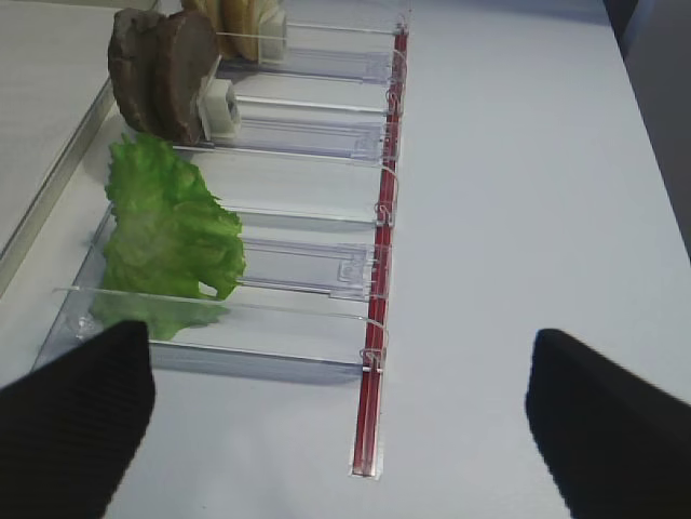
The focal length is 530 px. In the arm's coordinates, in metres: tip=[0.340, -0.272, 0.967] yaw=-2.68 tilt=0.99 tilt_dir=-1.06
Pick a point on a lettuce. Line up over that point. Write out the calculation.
Lettuce: at (174, 243)
Where the gripper would land: (369, 492)
Offset right in the image ≈ -0.098 m
Offset up in the image ≈ 0.108 m
Image right, in the arm's axes = (cos(yaw), sin(yaw)) = (cos(-2.68), sin(-2.68)) = (-0.895, -0.445)
Image up, in the arm's axes = (-sin(yaw), cos(yaw)) = (0.445, -0.895)
Move = offset right × image right + offset up × image up = -0.098 × (-0.895, -0.445) + 0.108 × (0.445, -0.895) = (0.136, -0.053) m
Goal = tip + move = (0.340, -0.272) + (0.136, -0.053) = (0.476, -0.325) m
Distance to move = √(0.136² + (-0.053)²) = 0.146 m
Already lined up (within 0.02 m)? 0.146 ≥ 0.02, so no
